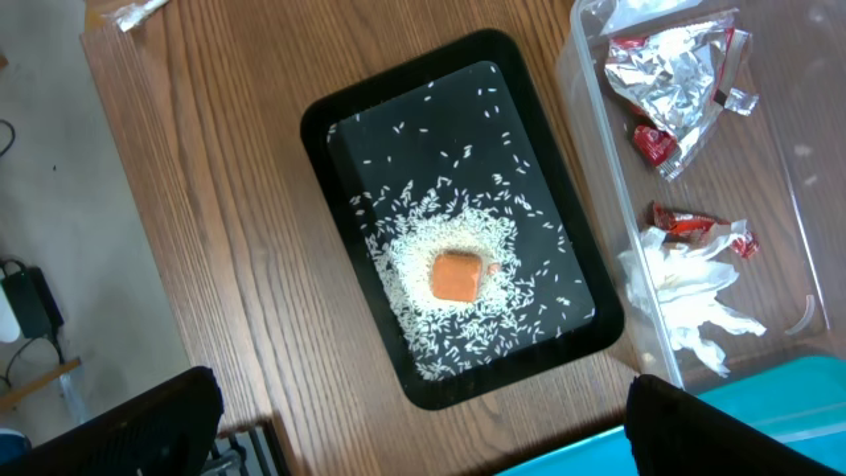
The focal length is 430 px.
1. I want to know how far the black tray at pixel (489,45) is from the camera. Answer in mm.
366
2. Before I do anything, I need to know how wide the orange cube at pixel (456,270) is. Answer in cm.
3.9
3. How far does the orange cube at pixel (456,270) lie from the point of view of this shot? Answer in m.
0.355
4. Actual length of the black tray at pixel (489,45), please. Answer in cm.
29.0
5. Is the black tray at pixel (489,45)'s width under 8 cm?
No.
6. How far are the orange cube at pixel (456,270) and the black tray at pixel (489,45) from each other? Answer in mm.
194
